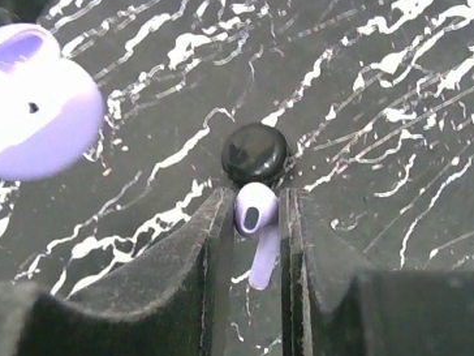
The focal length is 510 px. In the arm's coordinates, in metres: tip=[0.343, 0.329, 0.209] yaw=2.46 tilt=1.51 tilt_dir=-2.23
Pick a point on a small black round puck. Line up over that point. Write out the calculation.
Small black round puck: at (254, 153)
Where the gripper would land: (258, 197)
Error right in the picture ≈ -0.057 m
Error up in the picture ≈ 0.132 m
Picture right, in the arm's axes = (cos(yaw), sin(yaw)) = (cos(2.46), sin(2.46)) = (-0.777, 0.630)
Picture up, in the arm's axes = (-sin(yaw), cos(yaw)) = (-0.630, -0.777)
Move = error right × picture right + error up × picture up = -0.057 × (-0.777, 0.630) + 0.132 × (-0.630, -0.777) = (-0.039, -0.138) m
New position = tip + move = (0.343, 0.329) + (-0.039, -0.138) = (0.304, 0.191) m
Distance to move = √((-0.039)² + (-0.138)²) = 0.143 m
Already lined up (within 0.02 m)? 0.143 ≥ 0.02, so no
